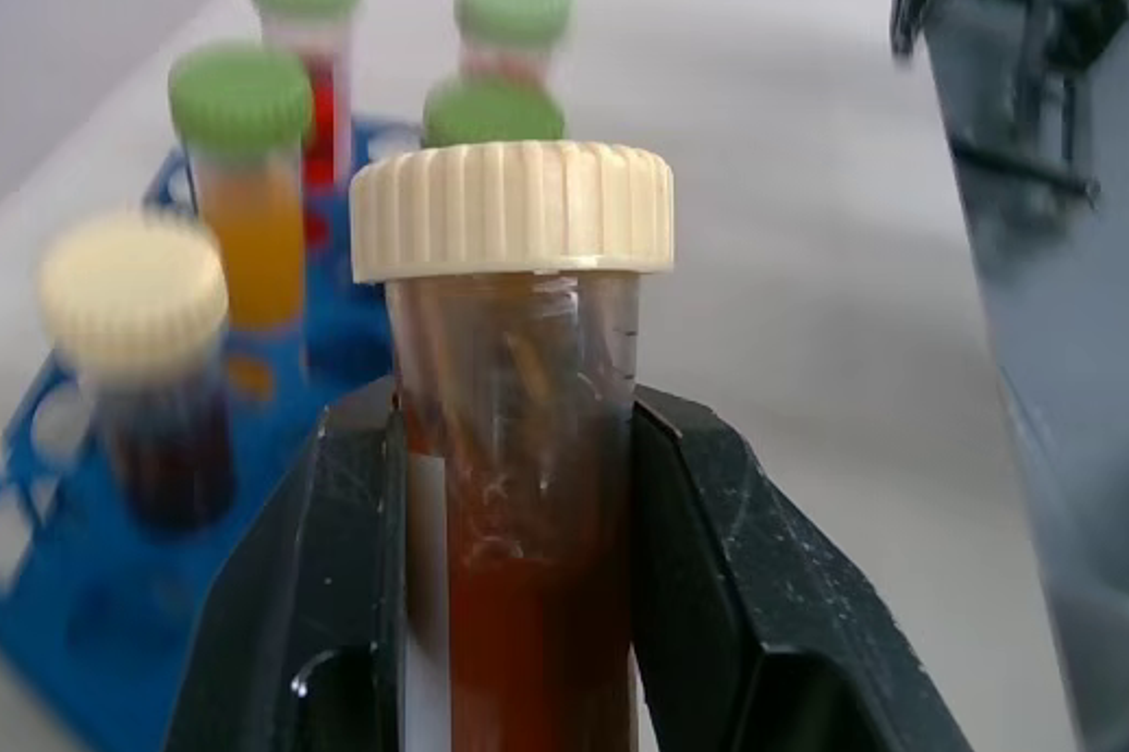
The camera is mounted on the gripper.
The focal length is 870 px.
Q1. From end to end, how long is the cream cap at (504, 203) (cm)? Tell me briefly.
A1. around 3.0 centimetres

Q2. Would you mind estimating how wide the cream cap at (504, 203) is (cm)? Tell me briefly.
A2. Probably around 1.1 centimetres.

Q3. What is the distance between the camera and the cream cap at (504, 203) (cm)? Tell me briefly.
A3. Depth: 7.3 centimetres.

